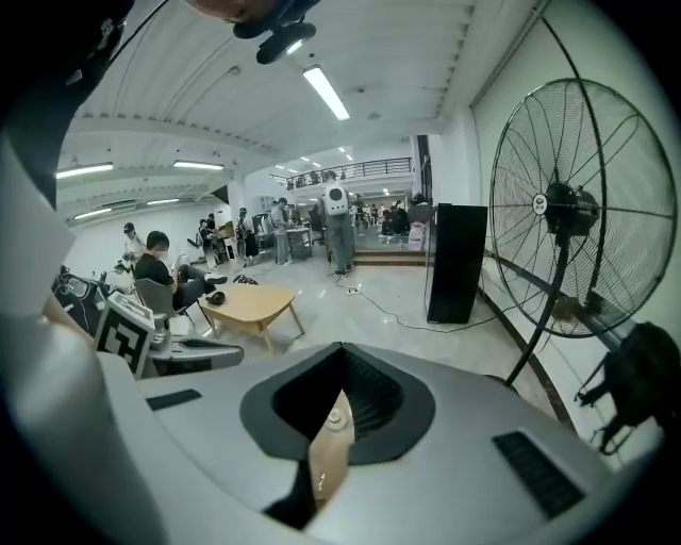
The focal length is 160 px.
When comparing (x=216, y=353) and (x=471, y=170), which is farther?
(x=471, y=170)

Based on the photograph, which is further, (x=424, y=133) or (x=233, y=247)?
(x=233, y=247)

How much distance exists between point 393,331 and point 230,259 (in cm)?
551.9

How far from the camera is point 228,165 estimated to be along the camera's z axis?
135.95 inches

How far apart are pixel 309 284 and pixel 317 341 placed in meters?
1.378

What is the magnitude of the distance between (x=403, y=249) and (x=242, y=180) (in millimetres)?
5241

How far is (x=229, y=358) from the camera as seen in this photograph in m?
0.169

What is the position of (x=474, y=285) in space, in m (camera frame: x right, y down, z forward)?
(1.145, 0.164, 1.199)

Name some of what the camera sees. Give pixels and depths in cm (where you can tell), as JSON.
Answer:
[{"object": "large standing fan", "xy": [575, 202]}, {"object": "light wooden table", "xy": [250, 308], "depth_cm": 113.5}]

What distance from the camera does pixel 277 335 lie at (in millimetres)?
1502

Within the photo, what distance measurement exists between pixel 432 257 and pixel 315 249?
11.848 ft

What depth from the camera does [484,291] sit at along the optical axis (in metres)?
1.644

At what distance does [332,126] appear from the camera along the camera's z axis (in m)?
2.833

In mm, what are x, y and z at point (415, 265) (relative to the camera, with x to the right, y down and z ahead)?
(1425, -33, 3079)

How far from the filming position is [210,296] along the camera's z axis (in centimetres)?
131.8

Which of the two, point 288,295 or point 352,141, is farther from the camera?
point 352,141

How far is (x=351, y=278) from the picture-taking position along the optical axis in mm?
2770

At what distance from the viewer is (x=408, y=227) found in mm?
4839
